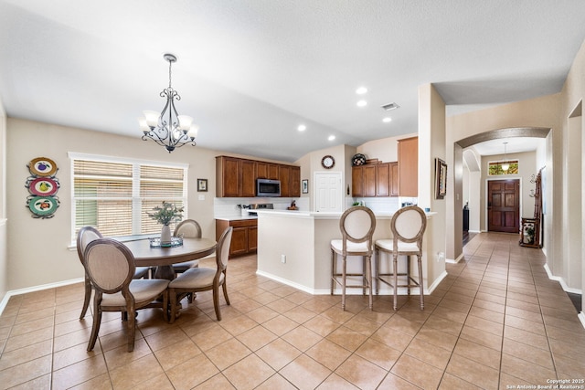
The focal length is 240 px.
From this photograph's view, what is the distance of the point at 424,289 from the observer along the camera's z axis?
3104 mm

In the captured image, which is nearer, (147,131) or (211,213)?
(147,131)

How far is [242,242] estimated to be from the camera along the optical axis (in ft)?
17.3

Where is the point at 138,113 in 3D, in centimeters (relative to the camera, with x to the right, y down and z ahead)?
(-226, -119, 355)

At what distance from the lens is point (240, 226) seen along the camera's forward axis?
5.27 metres

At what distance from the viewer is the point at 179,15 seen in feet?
6.30

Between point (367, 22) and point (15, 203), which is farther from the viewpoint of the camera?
point (15, 203)

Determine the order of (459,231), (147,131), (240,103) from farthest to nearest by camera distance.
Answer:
(459,231) → (240,103) → (147,131)

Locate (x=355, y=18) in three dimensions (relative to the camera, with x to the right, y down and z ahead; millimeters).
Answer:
(514, -1447, 1986)

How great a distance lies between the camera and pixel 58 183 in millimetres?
3527

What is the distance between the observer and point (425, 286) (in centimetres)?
313

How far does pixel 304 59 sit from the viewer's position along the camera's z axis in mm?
2574

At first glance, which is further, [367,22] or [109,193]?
[109,193]

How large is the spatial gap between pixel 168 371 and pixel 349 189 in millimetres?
5320

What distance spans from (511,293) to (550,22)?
300 centimetres

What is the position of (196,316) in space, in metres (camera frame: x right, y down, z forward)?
(-1.03, 1.30, 2.60)

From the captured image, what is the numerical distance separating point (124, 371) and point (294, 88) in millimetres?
3335

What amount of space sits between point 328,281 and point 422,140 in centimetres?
231

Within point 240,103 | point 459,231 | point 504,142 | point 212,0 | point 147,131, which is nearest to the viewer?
point 212,0

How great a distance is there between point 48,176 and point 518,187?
1210 cm

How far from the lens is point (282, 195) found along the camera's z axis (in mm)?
6387

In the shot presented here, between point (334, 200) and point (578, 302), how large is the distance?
431 cm

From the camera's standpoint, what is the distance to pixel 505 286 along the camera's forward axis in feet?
11.0
